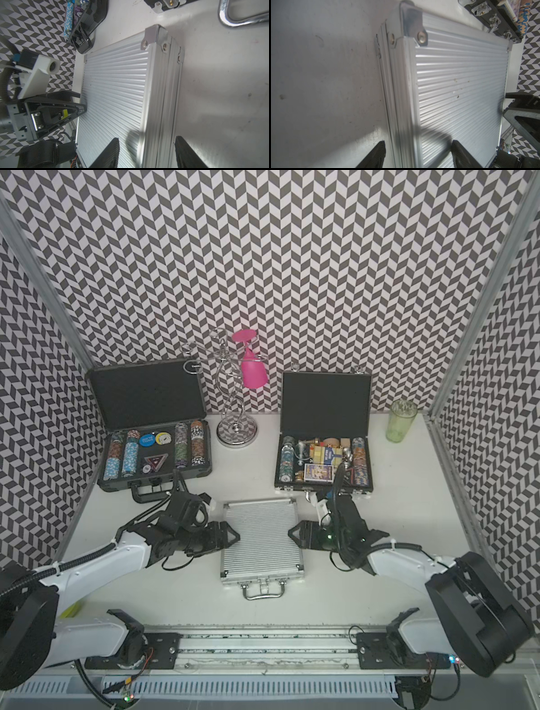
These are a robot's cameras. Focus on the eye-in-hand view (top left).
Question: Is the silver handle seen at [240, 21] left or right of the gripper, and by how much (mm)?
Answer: Right 94 millimeters.

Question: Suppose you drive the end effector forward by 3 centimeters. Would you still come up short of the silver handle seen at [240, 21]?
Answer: Yes.

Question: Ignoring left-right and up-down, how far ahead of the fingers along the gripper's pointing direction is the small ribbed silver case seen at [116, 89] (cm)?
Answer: 4.9 centimeters.

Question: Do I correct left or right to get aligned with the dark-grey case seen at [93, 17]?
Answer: Left.

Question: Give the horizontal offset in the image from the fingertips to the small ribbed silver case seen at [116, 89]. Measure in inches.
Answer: Left 1.3 inches.

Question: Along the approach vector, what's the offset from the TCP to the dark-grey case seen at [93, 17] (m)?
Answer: 0.304 meters.

